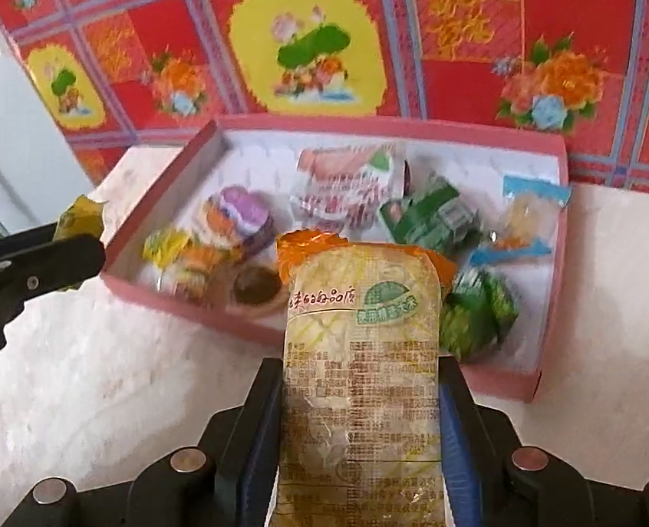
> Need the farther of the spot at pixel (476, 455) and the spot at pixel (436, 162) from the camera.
The spot at pixel (436, 162)
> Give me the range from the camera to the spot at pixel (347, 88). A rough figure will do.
0.31 meters
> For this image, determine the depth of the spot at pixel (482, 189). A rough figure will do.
0.30 meters
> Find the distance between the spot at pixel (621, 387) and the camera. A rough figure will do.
0.19 meters
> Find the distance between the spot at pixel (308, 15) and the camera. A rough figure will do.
0.28 meters
